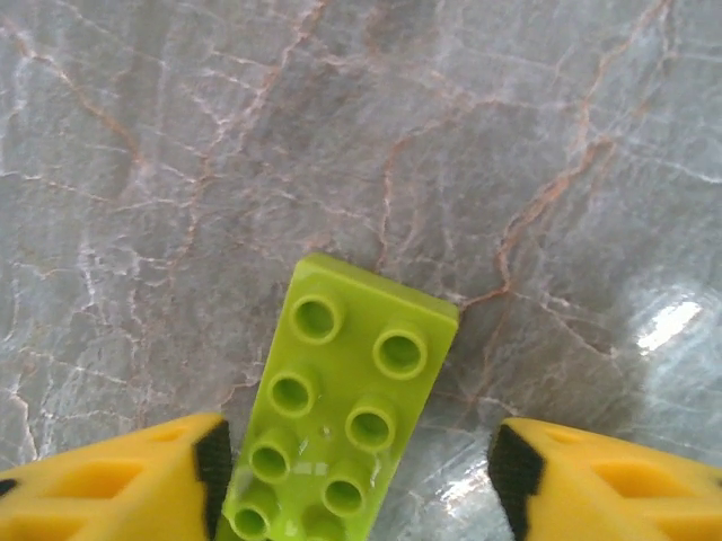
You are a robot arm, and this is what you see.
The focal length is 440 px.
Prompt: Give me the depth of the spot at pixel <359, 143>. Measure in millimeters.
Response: Estimated at 84 mm.

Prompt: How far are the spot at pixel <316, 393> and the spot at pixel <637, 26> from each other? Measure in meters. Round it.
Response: 0.08 m or so.

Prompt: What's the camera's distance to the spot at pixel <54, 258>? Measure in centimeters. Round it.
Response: The camera is 10 cm from the spot at pixel <54, 258>.

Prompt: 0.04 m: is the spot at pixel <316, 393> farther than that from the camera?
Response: Yes.

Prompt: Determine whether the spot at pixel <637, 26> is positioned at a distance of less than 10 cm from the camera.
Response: Yes.

